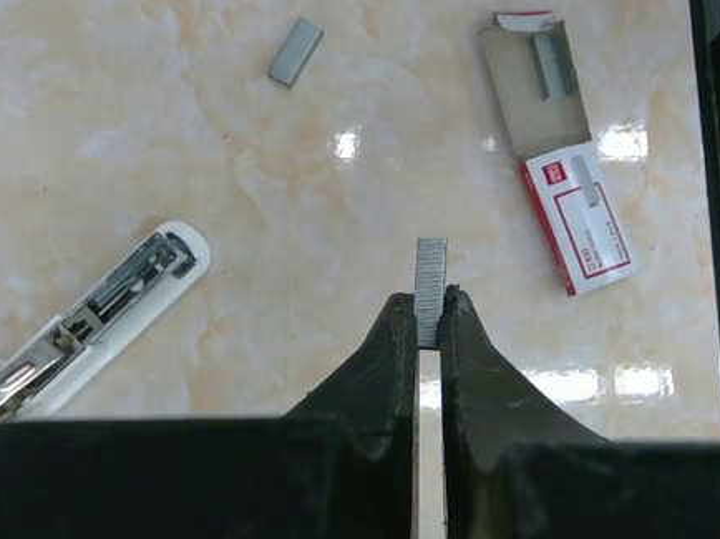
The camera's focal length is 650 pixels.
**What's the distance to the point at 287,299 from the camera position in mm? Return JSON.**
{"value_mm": 314}

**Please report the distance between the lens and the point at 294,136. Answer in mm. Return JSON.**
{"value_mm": 321}

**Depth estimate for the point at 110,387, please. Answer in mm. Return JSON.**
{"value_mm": 310}

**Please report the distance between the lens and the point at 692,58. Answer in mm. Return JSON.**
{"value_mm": 327}

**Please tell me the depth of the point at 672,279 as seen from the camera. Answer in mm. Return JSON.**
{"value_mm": 317}

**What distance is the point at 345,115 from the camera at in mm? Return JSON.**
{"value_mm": 322}

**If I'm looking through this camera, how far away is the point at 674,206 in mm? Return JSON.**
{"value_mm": 320}

